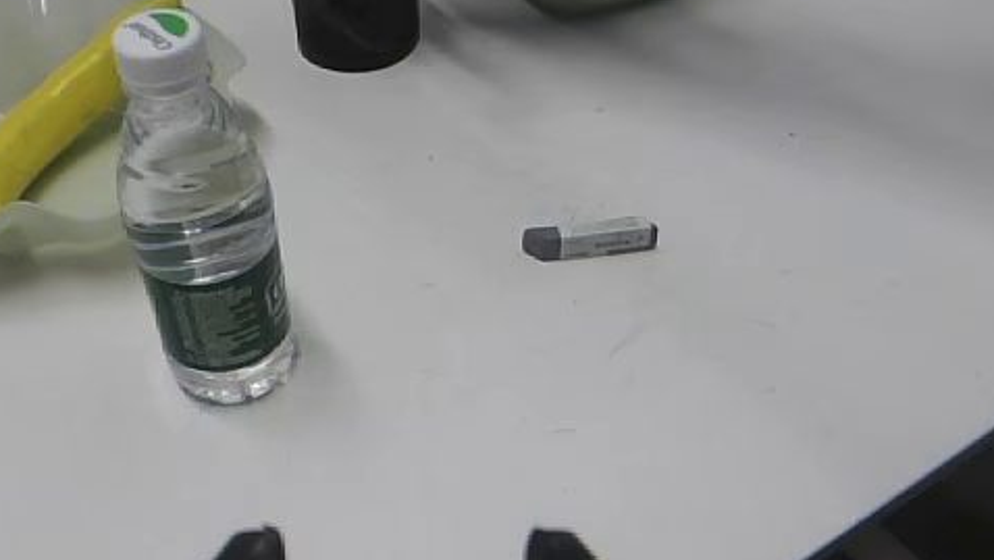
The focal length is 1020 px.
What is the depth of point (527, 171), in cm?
55.4
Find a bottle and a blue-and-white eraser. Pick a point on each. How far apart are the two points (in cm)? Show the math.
Bottle: pixel (194, 188), depth: about 36.9 cm
Blue-and-white eraser: pixel (618, 236), depth: about 49.9 cm
Difference in the image plane: about 18.4 cm
Depth difference = 49.9 - 36.9 = 13.0 cm
Total distance = sqrt(difference in the image plane^2 + depth difference^2) = sqrt(18.4^2 + 13.0^2) = 22.5 cm
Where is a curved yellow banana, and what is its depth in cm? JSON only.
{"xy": [82, 90], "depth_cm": 54.8}
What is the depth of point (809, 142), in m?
0.557
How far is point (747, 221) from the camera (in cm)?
51.8
